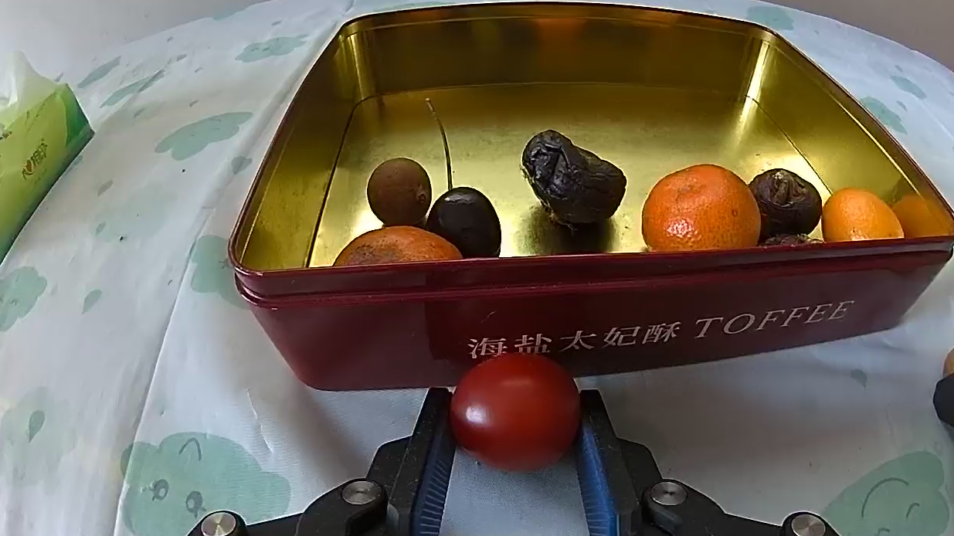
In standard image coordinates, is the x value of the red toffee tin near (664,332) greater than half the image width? Yes
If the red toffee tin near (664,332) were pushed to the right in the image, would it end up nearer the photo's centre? No
